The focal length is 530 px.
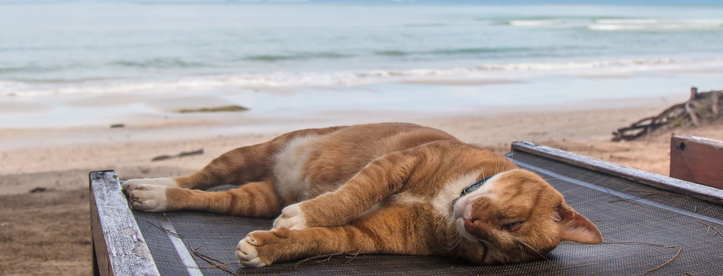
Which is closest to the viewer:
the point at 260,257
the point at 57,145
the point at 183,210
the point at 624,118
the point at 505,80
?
the point at 260,257

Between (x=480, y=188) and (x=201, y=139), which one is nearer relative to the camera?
(x=480, y=188)

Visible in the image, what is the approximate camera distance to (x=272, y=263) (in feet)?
7.20

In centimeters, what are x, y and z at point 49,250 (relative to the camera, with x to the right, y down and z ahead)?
(-225, 81, 385)

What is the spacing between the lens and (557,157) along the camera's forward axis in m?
4.14

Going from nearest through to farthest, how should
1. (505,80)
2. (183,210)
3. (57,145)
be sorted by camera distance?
(183,210) → (57,145) → (505,80)

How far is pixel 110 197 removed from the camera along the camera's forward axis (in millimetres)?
2889

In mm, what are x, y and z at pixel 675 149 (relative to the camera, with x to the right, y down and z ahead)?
(2399, 87, 4074)

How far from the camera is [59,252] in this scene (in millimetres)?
3836

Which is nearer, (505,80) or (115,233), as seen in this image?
(115,233)

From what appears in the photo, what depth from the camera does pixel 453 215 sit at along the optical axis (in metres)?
2.42

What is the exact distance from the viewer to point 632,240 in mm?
2674

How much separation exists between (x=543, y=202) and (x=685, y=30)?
3883cm

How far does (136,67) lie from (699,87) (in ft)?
49.2

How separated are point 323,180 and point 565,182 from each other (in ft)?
5.92

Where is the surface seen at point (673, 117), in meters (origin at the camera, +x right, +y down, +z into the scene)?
(4.48, -0.29, 7.66)

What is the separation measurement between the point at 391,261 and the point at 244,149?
4.53 ft

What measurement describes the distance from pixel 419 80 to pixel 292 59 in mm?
5757

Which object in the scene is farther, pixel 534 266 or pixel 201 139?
pixel 201 139

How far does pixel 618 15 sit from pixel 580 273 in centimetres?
6348

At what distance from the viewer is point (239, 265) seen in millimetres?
2203

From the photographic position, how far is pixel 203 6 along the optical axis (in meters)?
69.4

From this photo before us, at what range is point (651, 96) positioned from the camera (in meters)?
12.0
